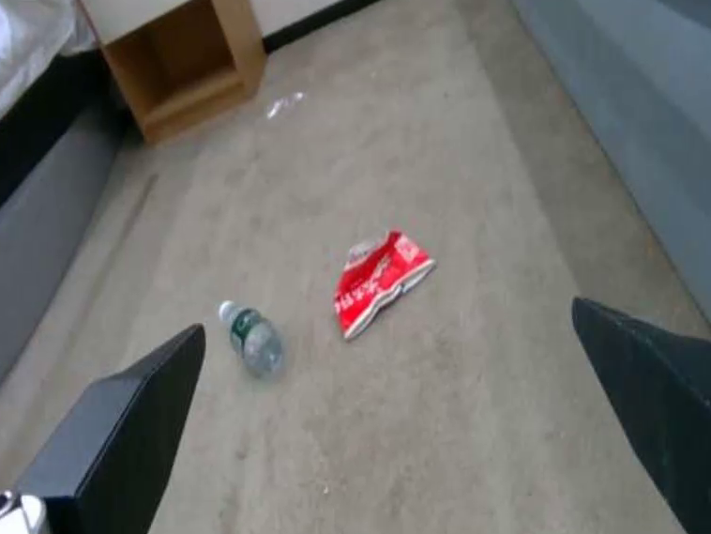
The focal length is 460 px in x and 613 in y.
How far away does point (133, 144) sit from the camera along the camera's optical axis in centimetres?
164.9

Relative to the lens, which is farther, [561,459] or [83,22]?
[83,22]

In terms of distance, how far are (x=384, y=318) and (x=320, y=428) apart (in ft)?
0.52

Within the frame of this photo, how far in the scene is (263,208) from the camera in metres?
1.04

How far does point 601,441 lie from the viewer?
47.8 cm

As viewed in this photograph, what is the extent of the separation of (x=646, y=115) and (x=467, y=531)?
0.40 metres

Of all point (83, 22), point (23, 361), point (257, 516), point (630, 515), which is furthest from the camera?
point (83, 22)

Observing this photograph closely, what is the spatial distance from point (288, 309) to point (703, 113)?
59.3 centimetres

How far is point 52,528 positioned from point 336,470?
1.722 ft

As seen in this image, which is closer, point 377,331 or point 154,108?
point 377,331

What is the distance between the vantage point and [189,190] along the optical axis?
124.8 centimetres

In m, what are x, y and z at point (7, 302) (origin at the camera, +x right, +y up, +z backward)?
(-0.771, -0.059, -1.019)

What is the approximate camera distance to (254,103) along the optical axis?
4.835 ft

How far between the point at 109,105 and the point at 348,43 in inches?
33.71

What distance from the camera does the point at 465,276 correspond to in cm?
69.4

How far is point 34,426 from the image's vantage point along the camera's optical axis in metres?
0.85

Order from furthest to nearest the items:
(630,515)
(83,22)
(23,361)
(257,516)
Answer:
(83,22)
(23,361)
(257,516)
(630,515)

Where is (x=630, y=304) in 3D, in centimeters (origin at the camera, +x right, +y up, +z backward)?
(33.7, -3.5, -56.5)

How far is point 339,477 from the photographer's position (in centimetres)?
56.2

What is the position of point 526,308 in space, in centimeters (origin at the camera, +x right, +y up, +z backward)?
(22.8, -4.1, -61.7)

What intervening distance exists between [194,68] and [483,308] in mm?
1454

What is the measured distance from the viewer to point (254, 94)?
1.52 m
